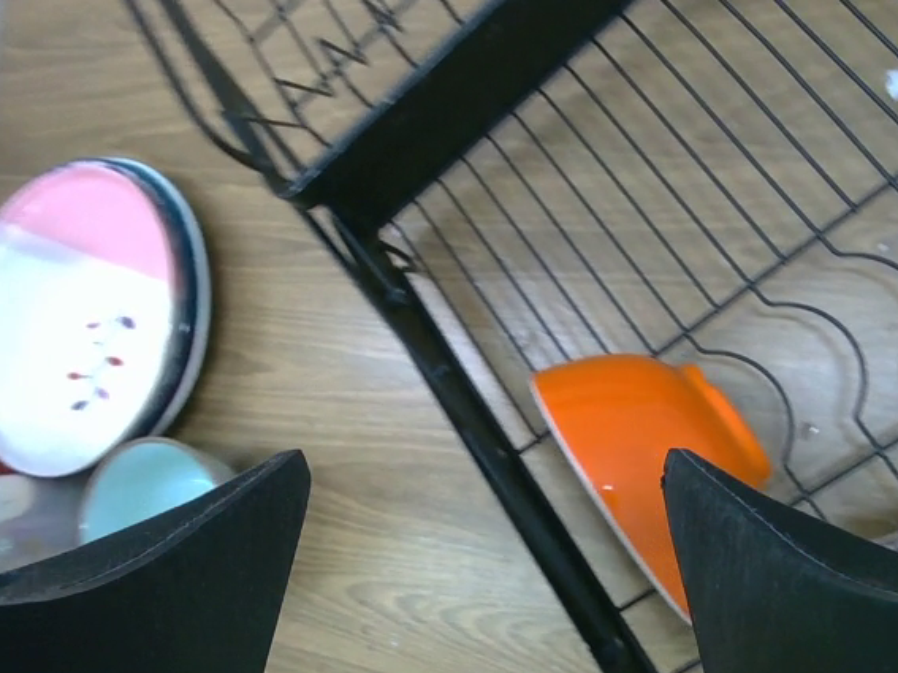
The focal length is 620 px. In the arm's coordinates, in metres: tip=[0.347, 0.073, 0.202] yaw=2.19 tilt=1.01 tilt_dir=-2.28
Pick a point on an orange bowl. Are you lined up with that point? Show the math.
Orange bowl: pixel (618, 412)
Going straight down, the gripper lands at: (558, 458)
Gap right in the image ≈ 0.017 m
Gap up in the image ≈ 0.016 m
Image right, in the arm's axes = (cos(yaw), sin(yaw)) = (cos(2.19), sin(2.19)) = (-0.580, 0.814)
Image up, in the arm's axes = (-sin(yaw), cos(yaw)) = (-0.814, -0.580)
Move = gap right × image right + gap up × image up = 0.017 × (-0.580, 0.814) + 0.016 × (-0.814, -0.580) = (-0.023, 0.005) m
Goal = tip + move = (0.347, 0.073) + (-0.023, 0.005) = (0.324, 0.078) m
Distance to move = √((-0.023)² + 0.005²) = 0.024 m
Lined up (within 0.02 m)? 0.024 ≥ 0.02, so no
